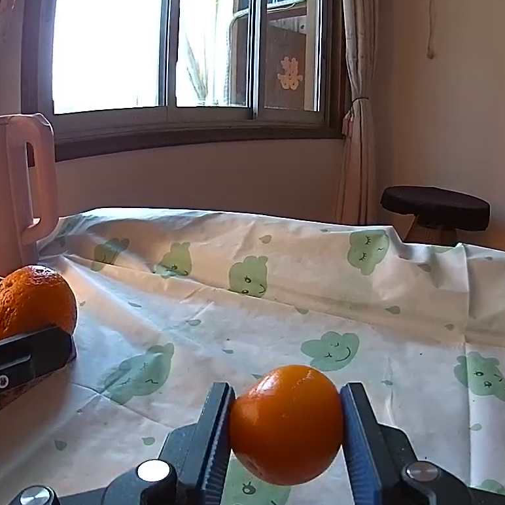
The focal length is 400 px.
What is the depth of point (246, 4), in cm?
160.0
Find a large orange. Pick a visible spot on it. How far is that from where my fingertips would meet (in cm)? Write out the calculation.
Where the fingertips would meet: at (286, 400), depth ≈ 12.9 cm
Large orange: at (287, 425), depth ≈ 10.1 cm
Forward = object depth − fingertip depth = 10.1 − 12.9 = -2.8 cm
Right of the fingertips ≈ 0.0 cm
Down from the fingertips ≈ -0.1 cm
Total distance = √(forward² + right² + down²) = √((-2.8)² + 0.0² + (-0.1)²) = 2.8 cm
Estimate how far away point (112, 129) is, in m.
1.268
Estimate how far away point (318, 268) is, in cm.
39.8
